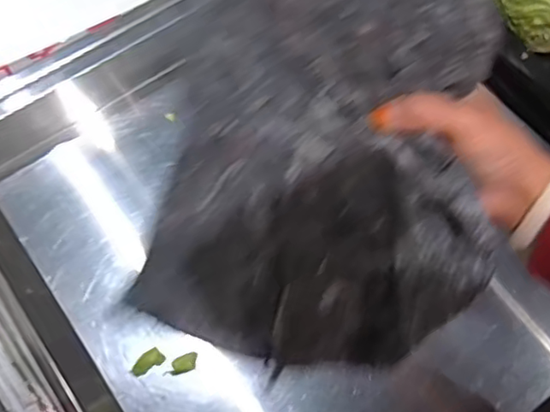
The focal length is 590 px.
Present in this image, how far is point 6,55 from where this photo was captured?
998mm

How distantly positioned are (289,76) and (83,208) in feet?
2.09

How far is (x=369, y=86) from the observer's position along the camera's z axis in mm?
327

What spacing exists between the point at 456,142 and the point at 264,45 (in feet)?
0.39

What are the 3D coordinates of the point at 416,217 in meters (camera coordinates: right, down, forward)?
(0.083, 0.007, 0.334)

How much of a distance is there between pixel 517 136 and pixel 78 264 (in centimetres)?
66.1

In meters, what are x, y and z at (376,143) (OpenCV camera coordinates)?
(0.059, -0.035, 0.335)

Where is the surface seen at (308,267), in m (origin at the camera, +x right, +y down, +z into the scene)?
(0.020, 0.034, 0.322)

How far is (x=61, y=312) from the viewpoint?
797mm

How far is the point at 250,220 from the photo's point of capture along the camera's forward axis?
315mm

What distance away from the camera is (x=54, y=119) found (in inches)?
36.43

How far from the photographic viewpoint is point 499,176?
33.2cm

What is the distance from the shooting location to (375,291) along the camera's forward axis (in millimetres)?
344

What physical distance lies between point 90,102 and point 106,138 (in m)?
0.06

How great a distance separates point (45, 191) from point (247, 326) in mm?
677

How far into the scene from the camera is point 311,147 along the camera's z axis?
32.8 centimetres

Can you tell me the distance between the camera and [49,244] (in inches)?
34.37

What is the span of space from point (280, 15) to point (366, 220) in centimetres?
11.8

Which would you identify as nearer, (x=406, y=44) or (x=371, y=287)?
(x=406, y=44)
